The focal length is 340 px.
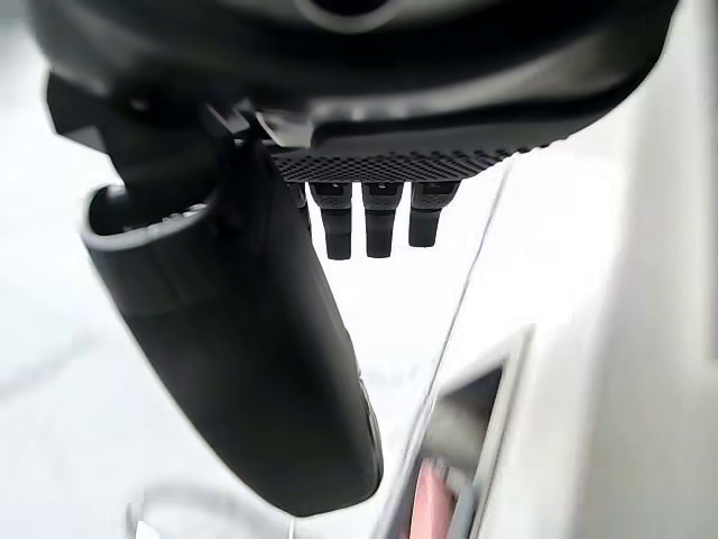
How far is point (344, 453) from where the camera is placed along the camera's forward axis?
0.075m

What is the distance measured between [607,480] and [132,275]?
140 millimetres

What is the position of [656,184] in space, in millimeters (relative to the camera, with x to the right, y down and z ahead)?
(133, -40, 152)

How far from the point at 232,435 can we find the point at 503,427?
0.536 feet

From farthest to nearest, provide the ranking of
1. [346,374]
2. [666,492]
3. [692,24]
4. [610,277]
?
1. [692,24]
2. [610,277]
3. [666,492]
4. [346,374]

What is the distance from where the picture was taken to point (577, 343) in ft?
0.475

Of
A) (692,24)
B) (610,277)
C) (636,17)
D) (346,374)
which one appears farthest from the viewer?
(692,24)

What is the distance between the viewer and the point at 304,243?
0.062 m

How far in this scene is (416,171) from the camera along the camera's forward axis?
7.7 centimetres

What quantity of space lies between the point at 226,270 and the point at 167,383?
2.4 cm

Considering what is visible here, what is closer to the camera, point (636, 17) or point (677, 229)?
point (636, 17)

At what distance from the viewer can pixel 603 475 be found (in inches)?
4.23

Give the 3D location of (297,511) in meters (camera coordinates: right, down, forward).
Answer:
(-0.016, 0.057, 0.081)

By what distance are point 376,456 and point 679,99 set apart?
0.755 ft

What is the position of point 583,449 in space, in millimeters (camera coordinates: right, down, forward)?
(75, 60, 115)

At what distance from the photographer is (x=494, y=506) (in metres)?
0.148

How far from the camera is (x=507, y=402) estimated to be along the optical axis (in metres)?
0.192

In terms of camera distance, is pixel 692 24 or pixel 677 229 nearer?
pixel 677 229

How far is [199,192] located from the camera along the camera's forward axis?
5.0 cm

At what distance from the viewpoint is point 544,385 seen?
15.9 centimetres

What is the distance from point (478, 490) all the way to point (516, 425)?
1.49 inches

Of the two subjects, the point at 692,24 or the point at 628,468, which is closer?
the point at 628,468

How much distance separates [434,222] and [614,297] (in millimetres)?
76
